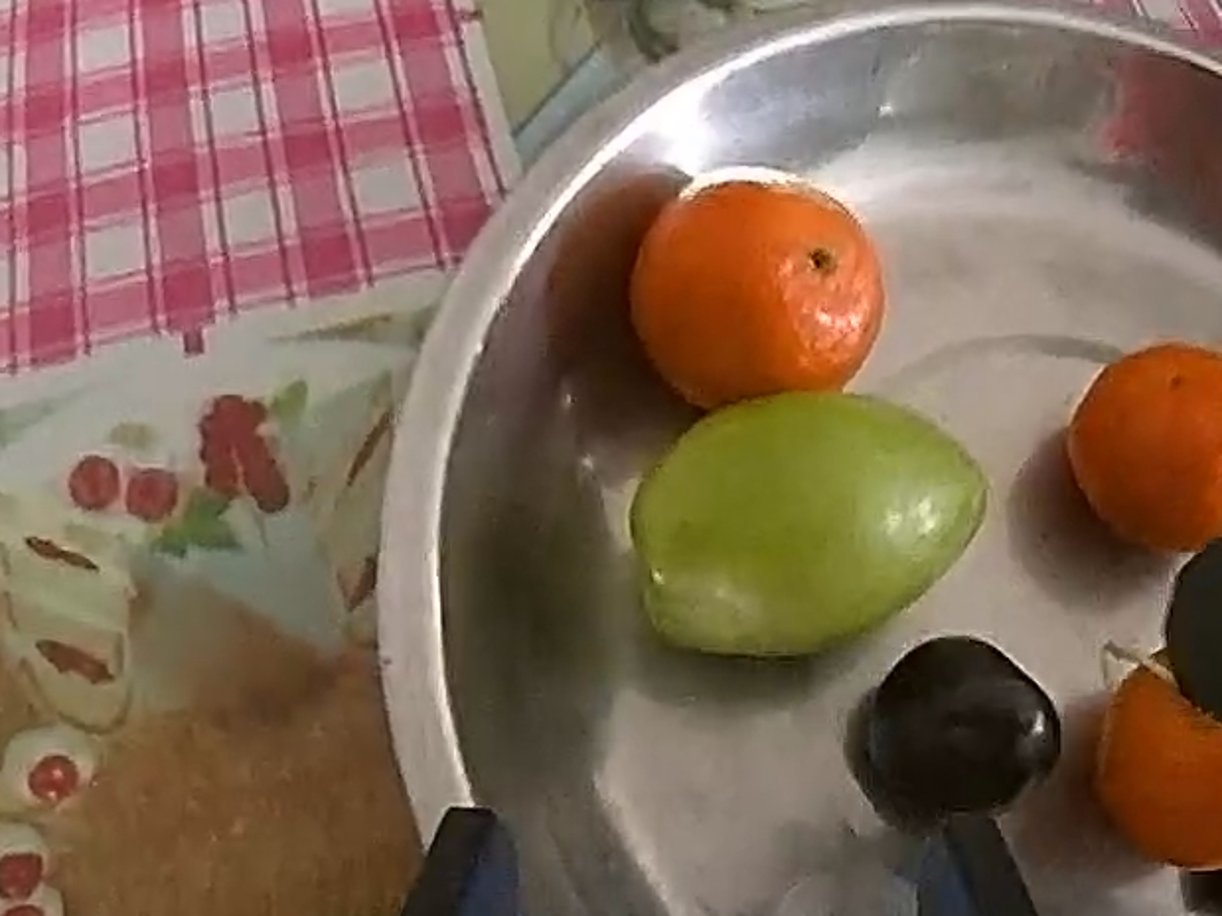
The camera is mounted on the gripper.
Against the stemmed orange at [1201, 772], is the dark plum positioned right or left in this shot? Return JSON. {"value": "left"}
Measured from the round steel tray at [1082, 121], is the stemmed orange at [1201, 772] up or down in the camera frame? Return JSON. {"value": "down"}
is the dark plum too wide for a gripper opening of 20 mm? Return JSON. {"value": true}
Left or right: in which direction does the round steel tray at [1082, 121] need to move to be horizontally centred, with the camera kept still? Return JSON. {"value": "left"}
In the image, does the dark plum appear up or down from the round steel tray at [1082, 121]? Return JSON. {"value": "down"}
